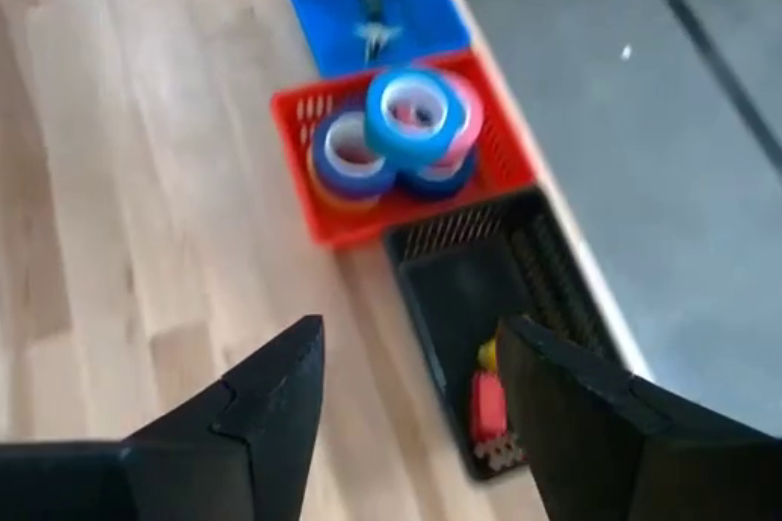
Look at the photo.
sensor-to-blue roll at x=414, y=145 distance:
29.7 cm.
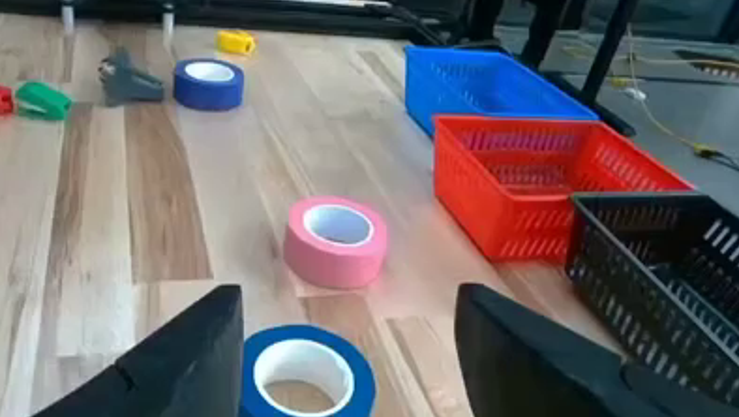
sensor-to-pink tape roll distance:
36.8 cm.
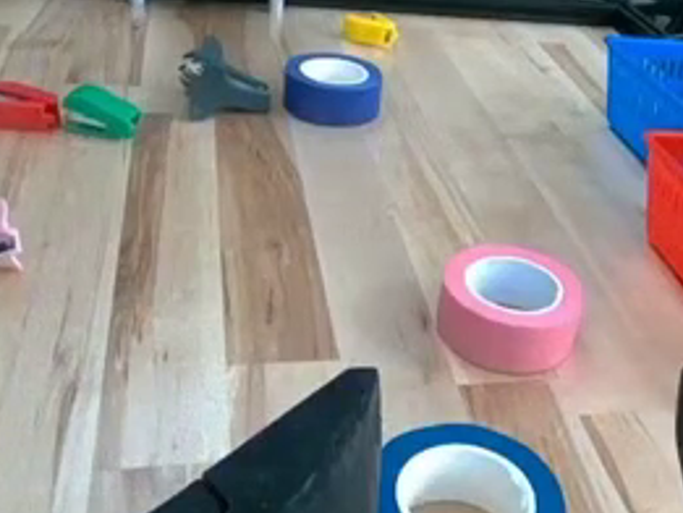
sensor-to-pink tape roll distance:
36.9 cm.
